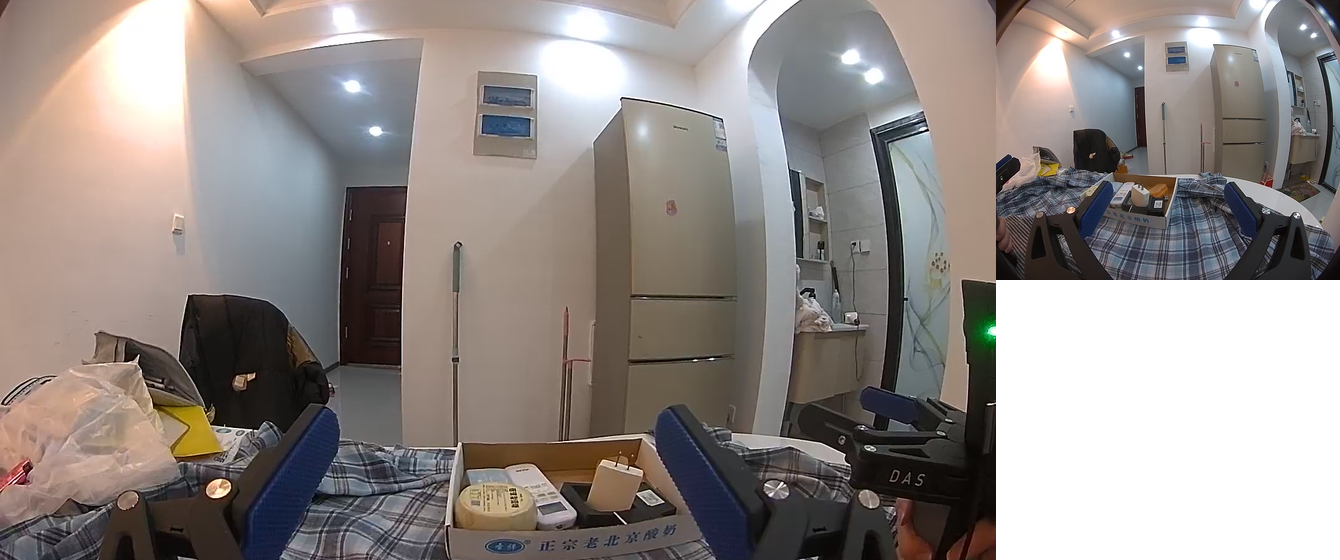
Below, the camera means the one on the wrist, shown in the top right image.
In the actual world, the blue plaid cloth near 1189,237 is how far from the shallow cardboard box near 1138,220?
About 114 mm.
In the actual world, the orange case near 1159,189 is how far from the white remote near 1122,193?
About 108 mm.
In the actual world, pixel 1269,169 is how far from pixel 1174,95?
About 1650 mm.
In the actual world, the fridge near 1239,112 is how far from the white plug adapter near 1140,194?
About 1241 mm.
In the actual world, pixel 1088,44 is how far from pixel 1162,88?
About 1729 mm.
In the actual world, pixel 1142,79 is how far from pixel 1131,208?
About 4824 mm.
